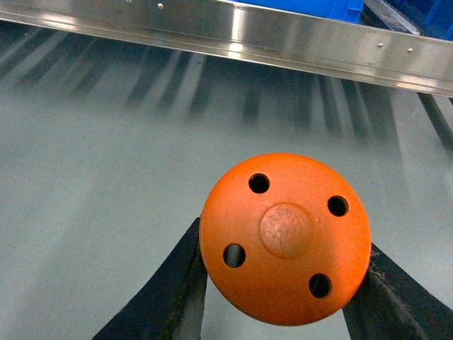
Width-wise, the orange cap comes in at 4.4cm.
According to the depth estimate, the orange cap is 7.0cm from the camera.
